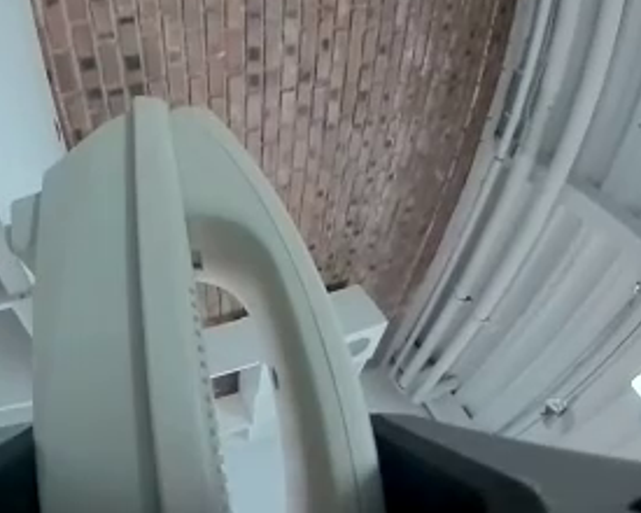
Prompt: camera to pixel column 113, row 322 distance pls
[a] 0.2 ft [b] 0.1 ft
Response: a

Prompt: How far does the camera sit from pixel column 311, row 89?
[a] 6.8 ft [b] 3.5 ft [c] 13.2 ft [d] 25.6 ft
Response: b

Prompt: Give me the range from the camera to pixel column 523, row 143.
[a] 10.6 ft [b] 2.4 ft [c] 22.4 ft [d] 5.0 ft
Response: d

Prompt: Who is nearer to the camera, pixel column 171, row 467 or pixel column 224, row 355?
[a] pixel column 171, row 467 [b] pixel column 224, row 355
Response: a

